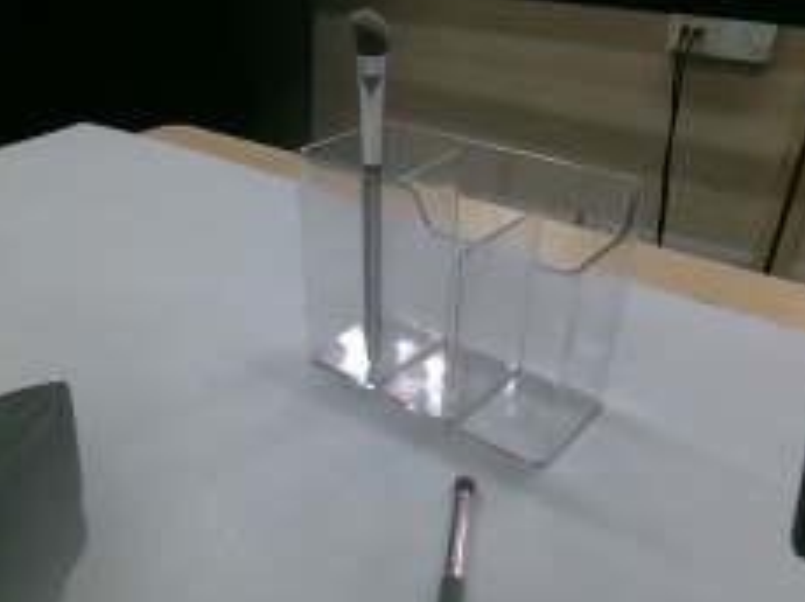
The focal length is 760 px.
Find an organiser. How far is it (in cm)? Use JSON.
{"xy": [414, 323], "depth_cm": 30.3}
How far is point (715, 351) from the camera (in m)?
0.364
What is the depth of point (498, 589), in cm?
24.5
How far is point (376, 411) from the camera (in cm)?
32.7
